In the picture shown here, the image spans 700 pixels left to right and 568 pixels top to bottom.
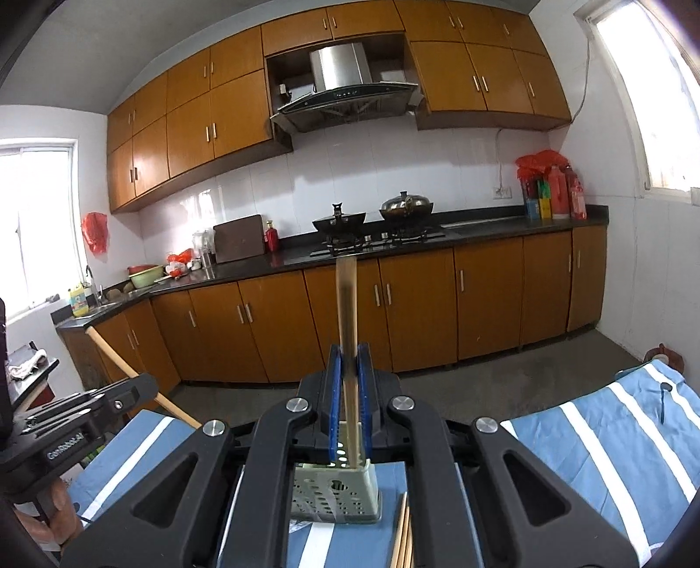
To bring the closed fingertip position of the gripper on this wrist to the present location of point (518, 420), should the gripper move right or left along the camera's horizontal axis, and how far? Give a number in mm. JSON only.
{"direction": "right", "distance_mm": 269}

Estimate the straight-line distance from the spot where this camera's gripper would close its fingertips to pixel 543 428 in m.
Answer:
0.39

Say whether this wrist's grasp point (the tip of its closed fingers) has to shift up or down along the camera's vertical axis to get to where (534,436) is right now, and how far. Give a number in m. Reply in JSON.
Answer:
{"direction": "down", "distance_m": 0.193}

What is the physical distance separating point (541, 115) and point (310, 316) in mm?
1933

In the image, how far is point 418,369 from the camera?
4.941 feet

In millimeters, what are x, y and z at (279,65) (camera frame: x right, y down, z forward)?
(-474, -1462, 1321)

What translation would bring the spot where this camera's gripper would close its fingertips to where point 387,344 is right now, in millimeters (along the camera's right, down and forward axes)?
(200, 288, 1285)

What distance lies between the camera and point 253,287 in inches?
54.22

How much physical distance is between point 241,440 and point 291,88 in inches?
84.09

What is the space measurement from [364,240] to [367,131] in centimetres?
82.9

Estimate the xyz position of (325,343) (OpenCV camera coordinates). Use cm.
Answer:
(-13.5, 32.2, 144.1)

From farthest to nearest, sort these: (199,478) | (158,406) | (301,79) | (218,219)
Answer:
(218,219) → (301,79) → (158,406) → (199,478)

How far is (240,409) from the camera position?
140.1 cm

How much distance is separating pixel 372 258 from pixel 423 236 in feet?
1.06

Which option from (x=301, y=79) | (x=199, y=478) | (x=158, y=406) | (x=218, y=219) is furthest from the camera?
(x=218, y=219)

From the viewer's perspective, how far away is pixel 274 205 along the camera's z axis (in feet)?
5.96

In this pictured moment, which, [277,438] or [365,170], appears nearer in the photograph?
[277,438]

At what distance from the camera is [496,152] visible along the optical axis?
158.6 centimetres

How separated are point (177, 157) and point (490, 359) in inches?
94.65

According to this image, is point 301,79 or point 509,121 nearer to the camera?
point 509,121

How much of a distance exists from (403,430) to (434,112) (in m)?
1.64

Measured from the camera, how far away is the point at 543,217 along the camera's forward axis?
4.756 ft

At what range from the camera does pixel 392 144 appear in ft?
5.41

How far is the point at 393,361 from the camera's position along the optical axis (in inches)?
57.04

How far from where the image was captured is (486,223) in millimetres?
1579

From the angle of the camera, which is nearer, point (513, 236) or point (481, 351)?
point (513, 236)

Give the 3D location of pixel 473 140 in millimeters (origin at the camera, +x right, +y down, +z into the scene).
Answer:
(876, -1019, 1582)
